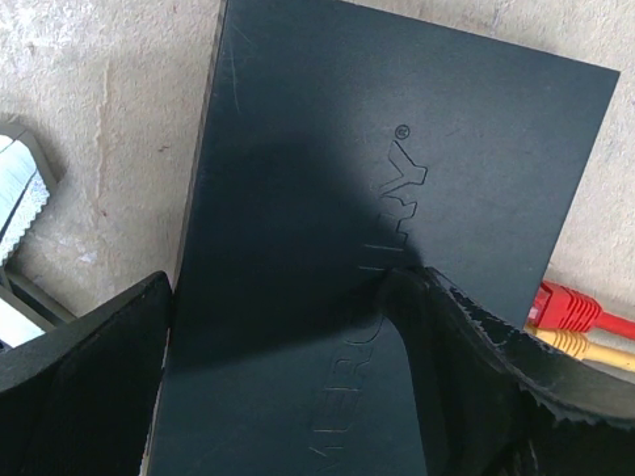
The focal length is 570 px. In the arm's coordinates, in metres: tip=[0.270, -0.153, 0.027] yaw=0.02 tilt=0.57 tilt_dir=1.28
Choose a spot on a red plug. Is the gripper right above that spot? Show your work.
Red plug: pixel (566, 311)
Spot straight below the gripper: (296, 278)
Gap right in the image ≈ 0.087 m
Gap up in the image ≈ -0.022 m
Image right, in the arm's axes = (cos(yaw), sin(yaw)) = (cos(0.02), sin(0.02)) = (1.000, 0.020)
Image up, in the arm's axes = (-sin(yaw), cos(yaw)) = (-0.020, 1.000)
Move = gap right × image right + gap up × image up = 0.087 × (1.000, 0.020) + (-0.022) × (-0.020, 1.000) = (0.087, -0.020) m
New position = tip + move = (0.270, -0.153) + (0.087, -0.020) = (0.357, -0.173) m
Distance to move = √(0.087² + (-0.020)²) = 0.089 m
Lined up (within 0.02 m)? 0.089 ≥ 0.02, so no
